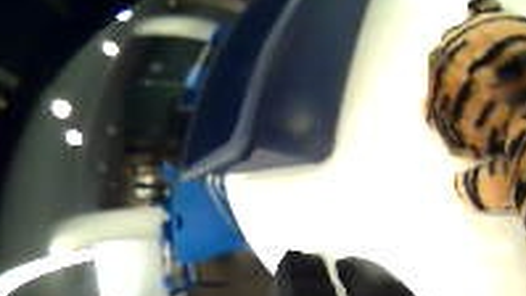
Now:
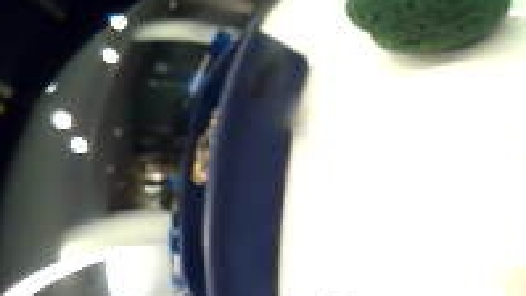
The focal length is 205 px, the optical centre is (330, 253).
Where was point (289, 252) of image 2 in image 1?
[367, 75]
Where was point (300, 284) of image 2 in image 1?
[389, 98]
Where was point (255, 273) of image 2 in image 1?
[324, 81]
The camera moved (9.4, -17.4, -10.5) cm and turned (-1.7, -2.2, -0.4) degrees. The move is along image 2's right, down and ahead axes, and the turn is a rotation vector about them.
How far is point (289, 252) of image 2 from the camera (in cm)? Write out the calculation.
Same point in image 1: (367, 75)
Lens distortion: too large to triangulate
Depth by eye ≈ 25.2 cm
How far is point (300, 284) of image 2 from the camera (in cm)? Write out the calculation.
Same point in image 1: (389, 98)
Lens distortion: too large to triangulate
Depth by eye ≈ 24.4 cm
